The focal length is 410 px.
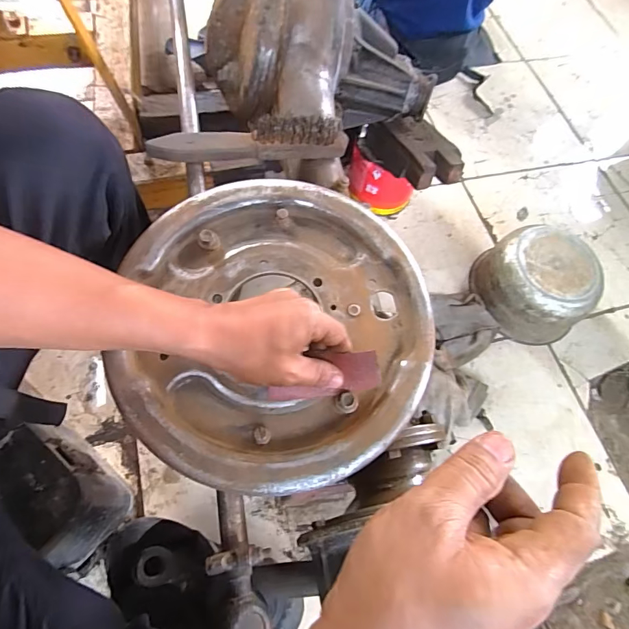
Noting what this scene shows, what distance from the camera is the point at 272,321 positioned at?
0.31 metres

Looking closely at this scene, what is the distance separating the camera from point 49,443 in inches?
18.17

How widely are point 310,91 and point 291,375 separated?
41.6 cm

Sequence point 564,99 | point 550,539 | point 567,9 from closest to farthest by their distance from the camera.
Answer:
point 550,539 → point 564,99 → point 567,9

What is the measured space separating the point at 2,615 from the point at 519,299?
0.77 meters

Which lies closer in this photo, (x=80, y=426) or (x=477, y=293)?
(x=80, y=426)

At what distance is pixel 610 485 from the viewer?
2.296 feet

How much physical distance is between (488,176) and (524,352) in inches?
17.42

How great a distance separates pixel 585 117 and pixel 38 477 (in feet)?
4.49

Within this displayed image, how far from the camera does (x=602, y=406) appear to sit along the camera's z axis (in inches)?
29.96

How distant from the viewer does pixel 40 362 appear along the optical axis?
69.6 cm

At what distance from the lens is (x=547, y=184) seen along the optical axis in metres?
0.98

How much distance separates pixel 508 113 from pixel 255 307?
1.06 m

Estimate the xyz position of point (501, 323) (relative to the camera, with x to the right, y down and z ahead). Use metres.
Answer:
(0.365, 0.017, 0.798)

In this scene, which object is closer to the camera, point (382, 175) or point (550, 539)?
point (550, 539)

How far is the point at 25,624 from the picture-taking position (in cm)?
26.1

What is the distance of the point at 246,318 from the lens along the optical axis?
30.7cm

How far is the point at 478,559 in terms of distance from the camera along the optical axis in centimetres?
16.3

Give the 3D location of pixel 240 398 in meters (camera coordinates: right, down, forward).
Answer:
(-0.066, 0.075, 0.367)

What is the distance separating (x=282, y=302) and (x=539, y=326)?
2.020 ft

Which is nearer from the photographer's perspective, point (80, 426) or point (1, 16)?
point (80, 426)

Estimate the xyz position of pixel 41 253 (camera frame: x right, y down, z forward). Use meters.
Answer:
(-0.183, -0.041, 0.275)

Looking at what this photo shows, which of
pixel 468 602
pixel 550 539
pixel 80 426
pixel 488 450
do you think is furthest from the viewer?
pixel 80 426
